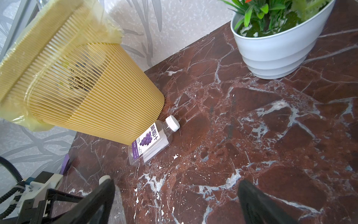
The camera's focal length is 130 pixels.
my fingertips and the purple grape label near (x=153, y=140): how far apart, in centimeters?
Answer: 23.1
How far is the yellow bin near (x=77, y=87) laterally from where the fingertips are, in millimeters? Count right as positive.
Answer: -178
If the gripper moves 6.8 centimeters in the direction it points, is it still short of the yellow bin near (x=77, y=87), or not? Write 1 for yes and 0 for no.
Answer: 1
